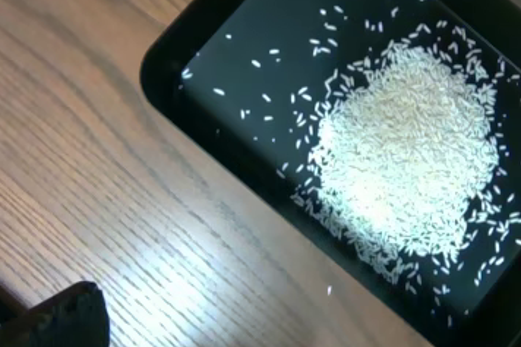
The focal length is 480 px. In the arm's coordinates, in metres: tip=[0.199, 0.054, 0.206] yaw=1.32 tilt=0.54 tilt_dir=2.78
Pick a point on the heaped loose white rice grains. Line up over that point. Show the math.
Heaped loose white rice grains: at (406, 158)
Spot straight below the gripper: (289, 215)
Gap right in the picture ≈ 0.075 m
Gap up in the picture ≈ 0.037 m
Picture right, in the arm's axes = (cos(yaw), sin(yaw)) = (cos(1.32), sin(1.32)) = (0.248, 0.969)
Picture up, in the arm's axes = (-sin(yaw), cos(yaw)) = (-0.969, 0.248)
Move = gap right × picture right + gap up × picture up = 0.075 × (0.248, 0.969) + 0.037 × (-0.969, 0.248) = (-0.017, 0.082) m
New position = tip + move = (0.199, 0.054) + (-0.017, 0.082) = (0.182, 0.136) m
Distance to move = √((-0.017)² + 0.082²) = 0.084 m
Lined up already (within 0.02 m)? 0.084 ≥ 0.02, so no
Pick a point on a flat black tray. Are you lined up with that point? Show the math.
Flat black tray: at (193, 47)
Spot straight below the gripper: (289, 215)
Gap right in the picture ≈ -0.064 m
Gap up in the picture ≈ 0.108 m
Picture right, in the arm's axes = (cos(yaw), sin(yaw)) = (cos(1.32), sin(1.32)) = (0.248, 0.969)
Picture up, in the arm's axes = (-sin(yaw), cos(yaw)) = (-0.969, 0.248)
Move = gap right × picture right + gap up × picture up = -0.064 × (0.248, 0.969) + 0.108 × (-0.969, 0.248) = (-0.121, -0.035) m
New position = tip + move = (0.199, 0.054) + (-0.121, -0.035) = (0.078, 0.019) m
Distance to move = √((-0.121)² + (-0.035)²) = 0.126 m
Lined up (within 0.02 m)? 0.126 ≥ 0.02, so no
